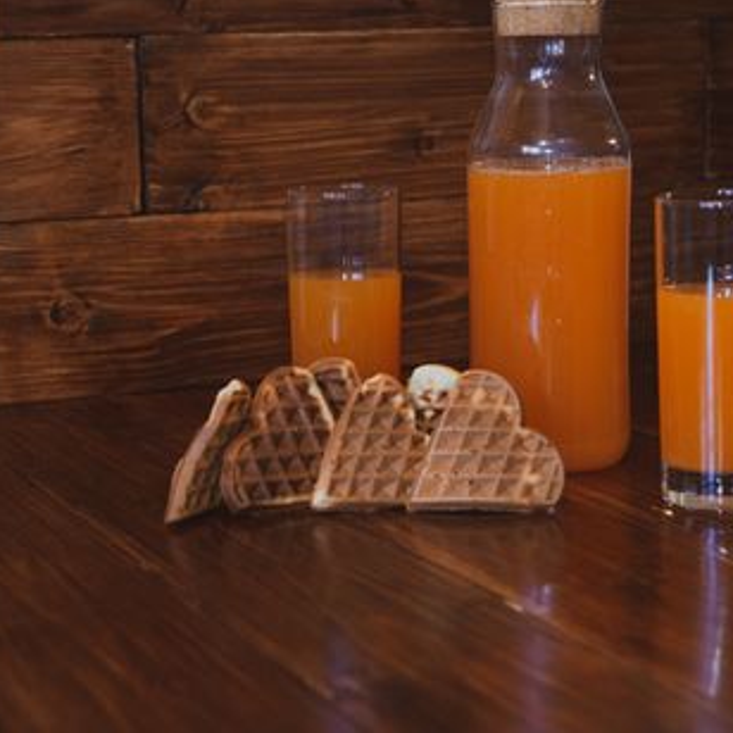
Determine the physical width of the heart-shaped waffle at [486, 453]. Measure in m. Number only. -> 0.072
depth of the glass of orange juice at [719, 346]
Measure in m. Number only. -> 1.380
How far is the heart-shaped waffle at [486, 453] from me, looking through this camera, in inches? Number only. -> 55.0
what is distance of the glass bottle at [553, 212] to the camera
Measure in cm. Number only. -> 144.8
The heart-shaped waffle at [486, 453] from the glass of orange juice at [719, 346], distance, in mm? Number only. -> 132
